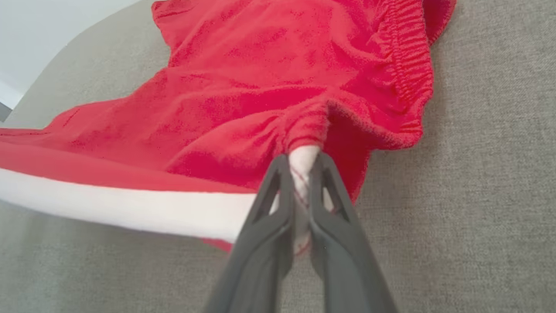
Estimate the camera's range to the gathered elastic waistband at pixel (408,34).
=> around 18 centimetres
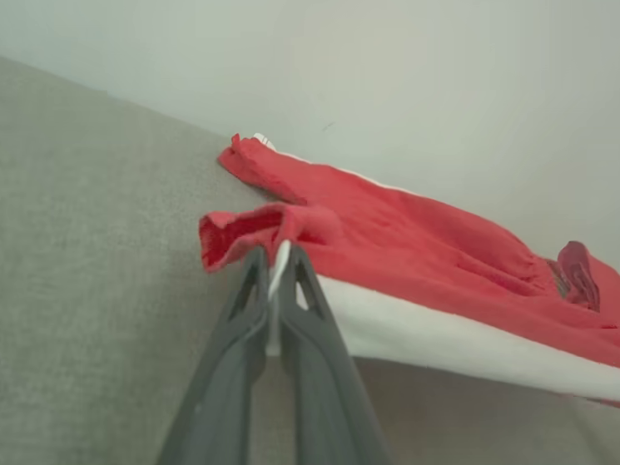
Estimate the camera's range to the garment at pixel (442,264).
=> around 29 centimetres
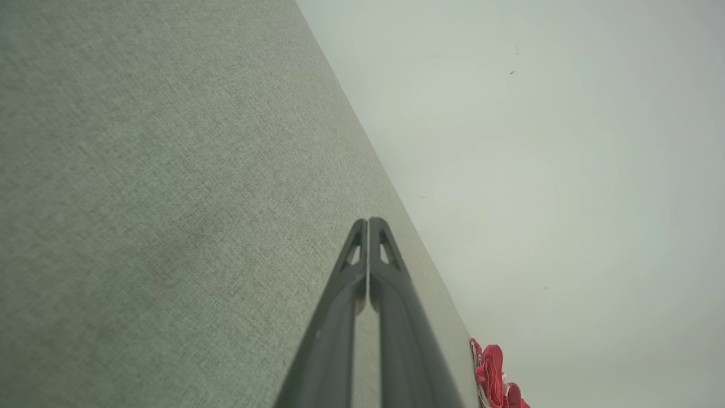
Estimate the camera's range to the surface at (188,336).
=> around 14 centimetres
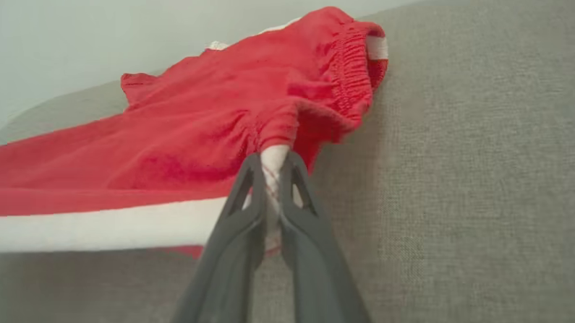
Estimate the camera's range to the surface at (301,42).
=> around 24 centimetres
